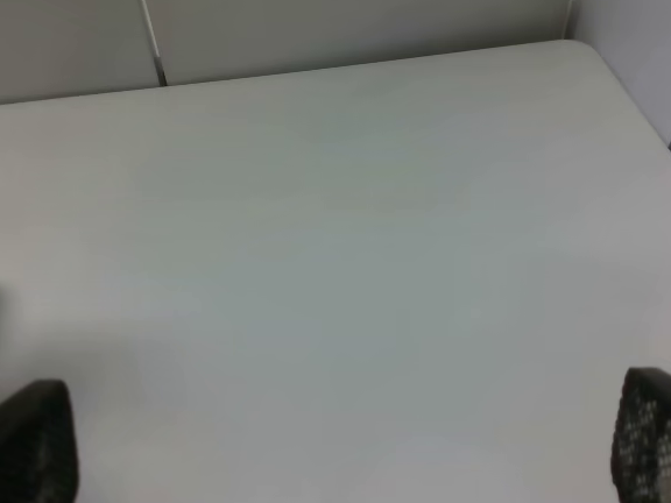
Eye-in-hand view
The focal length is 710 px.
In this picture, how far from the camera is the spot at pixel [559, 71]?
~65.3 centimeters.
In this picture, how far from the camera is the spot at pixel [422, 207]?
~53.9 centimeters.
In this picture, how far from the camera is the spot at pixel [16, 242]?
~52.6 centimeters.
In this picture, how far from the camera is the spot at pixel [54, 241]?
~52.6 centimeters.
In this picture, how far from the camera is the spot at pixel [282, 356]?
~45.2 centimeters.
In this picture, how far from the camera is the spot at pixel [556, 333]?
~45.9 centimeters.
